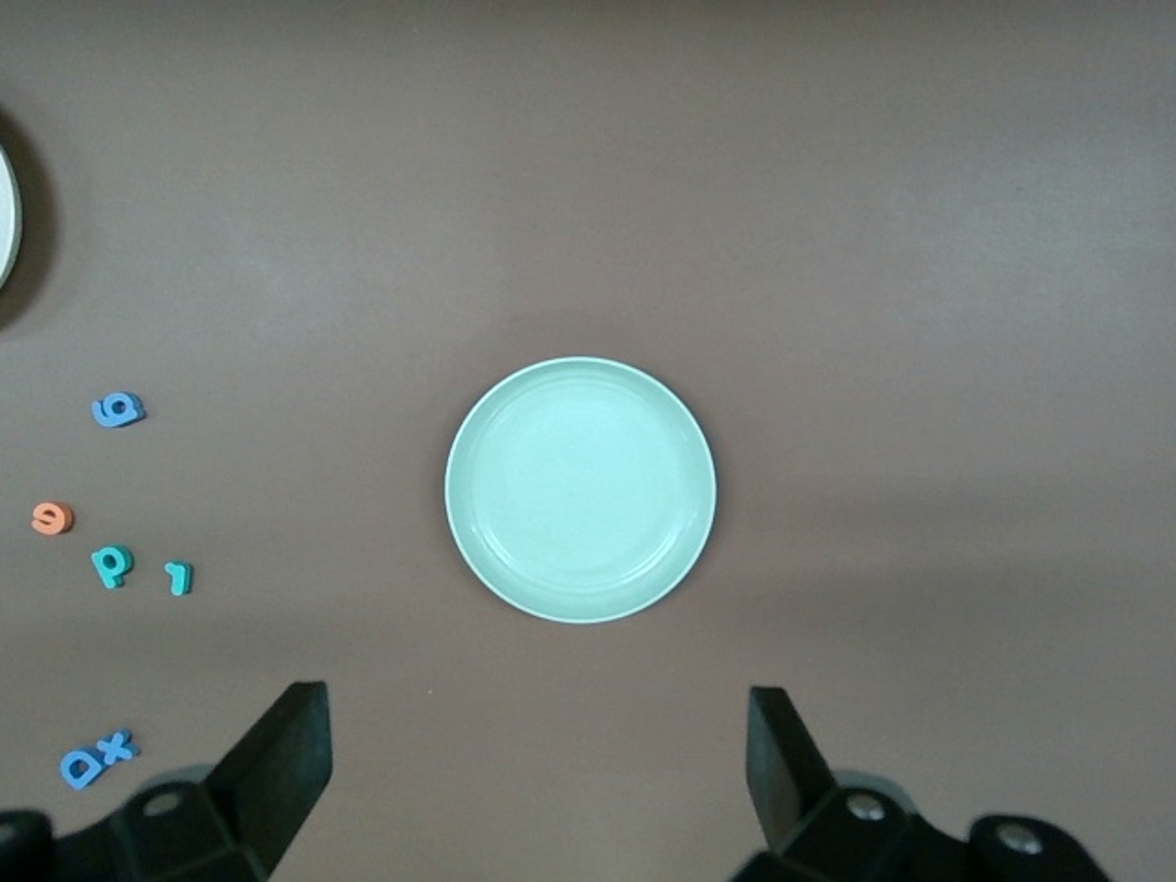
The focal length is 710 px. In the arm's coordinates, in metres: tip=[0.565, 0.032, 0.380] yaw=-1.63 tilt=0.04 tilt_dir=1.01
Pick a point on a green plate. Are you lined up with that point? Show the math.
Green plate: at (581, 491)
Going straight down, the gripper lands at: (592, 475)
Gap right in the picture ≈ -0.008 m
Gap up in the picture ≈ -0.013 m
Picture right, in the arm's axes = (cos(yaw), sin(yaw)) = (cos(-1.63), sin(-1.63)) = (-0.059, -0.998)
Picture up, in the arm's axes = (-sin(yaw), cos(yaw)) = (0.998, -0.059)
Move = gap right × picture right + gap up × picture up = -0.008 × (-0.059, -0.998) + (-0.013) × (0.998, -0.059) = (-0.013, 0.009) m
Goal = tip + move = (0.565, 0.032) + (-0.013, 0.009) = (0.552, 0.041) m
Distance to move = √((-0.013)² + 0.009²) = 0.016 m
Lined up (within 0.02 m)? 0.016 < 0.02, so yes
